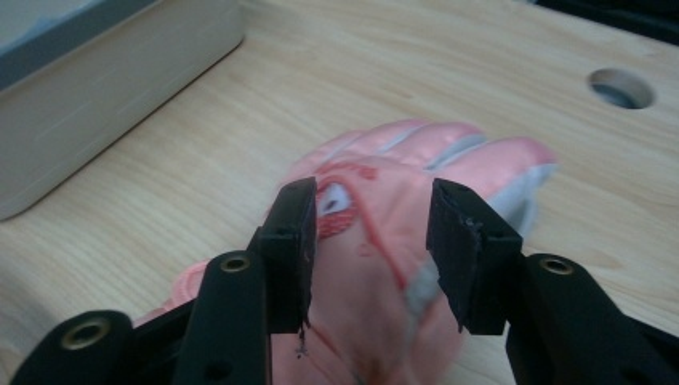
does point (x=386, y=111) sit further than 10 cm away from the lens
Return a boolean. True
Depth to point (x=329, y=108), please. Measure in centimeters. 27.2 cm.
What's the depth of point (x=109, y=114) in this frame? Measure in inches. 9.3 in.
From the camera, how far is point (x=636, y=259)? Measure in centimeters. 20.4 cm.
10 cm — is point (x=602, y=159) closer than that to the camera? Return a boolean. False
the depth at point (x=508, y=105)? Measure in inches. 10.8 in.
